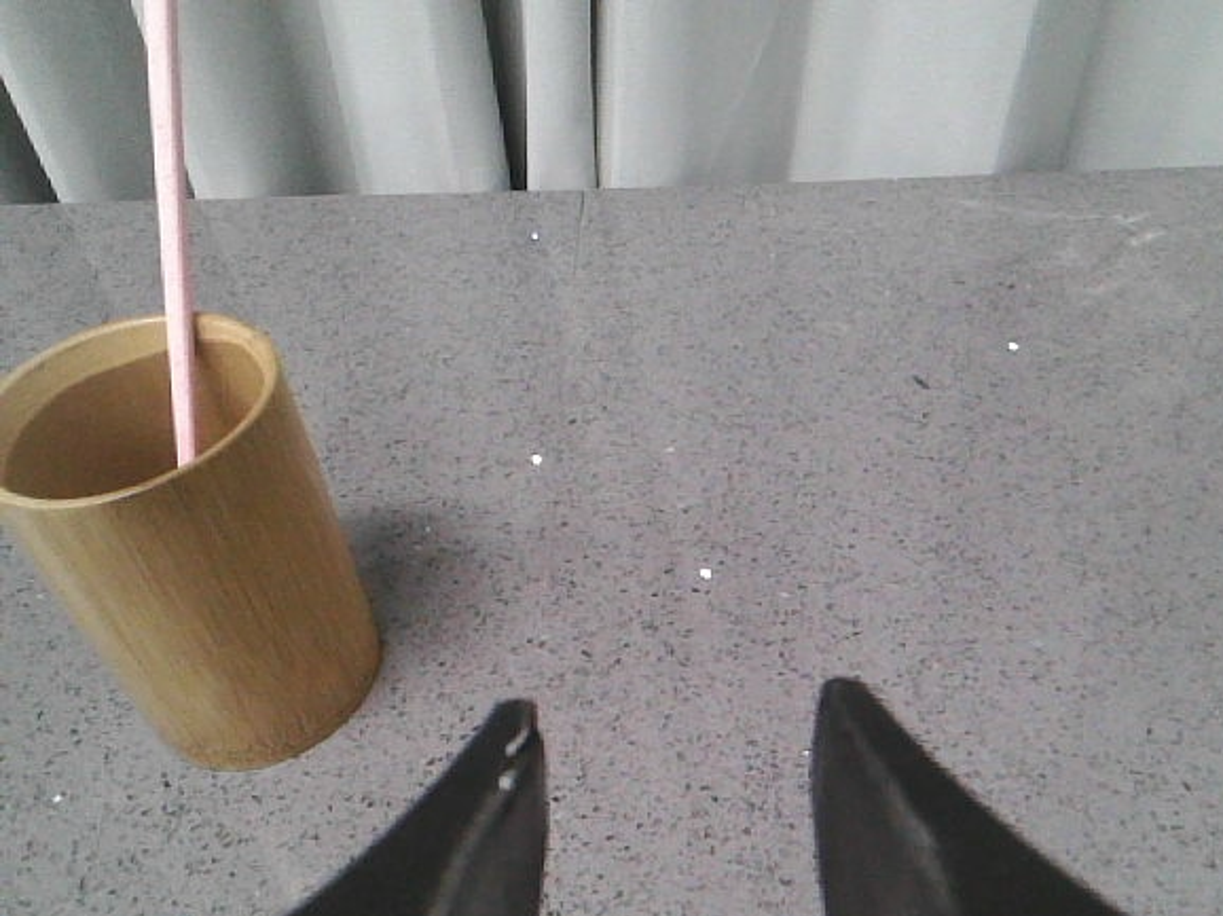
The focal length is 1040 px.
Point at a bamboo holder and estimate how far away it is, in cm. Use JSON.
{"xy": [178, 551], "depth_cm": 27.3}
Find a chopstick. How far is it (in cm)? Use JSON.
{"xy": [170, 225], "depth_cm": 30.6}
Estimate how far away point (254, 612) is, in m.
0.301
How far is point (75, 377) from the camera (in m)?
0.307
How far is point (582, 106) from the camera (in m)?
0.591
